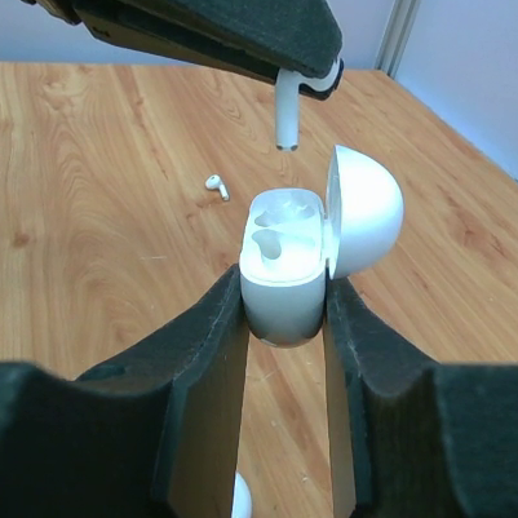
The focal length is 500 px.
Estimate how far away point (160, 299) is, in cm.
39.0
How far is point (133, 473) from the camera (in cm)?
5.2
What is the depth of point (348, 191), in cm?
11.5
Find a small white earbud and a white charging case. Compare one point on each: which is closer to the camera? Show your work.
Small white earbud: pixel (213, 184), depth ≈ 51.0 cm
White charging case: pixel (296, 244), depth ≈ 12.2 cm
Compare the depths: 12.2 < 51.0
Closer to the camera: white charging case
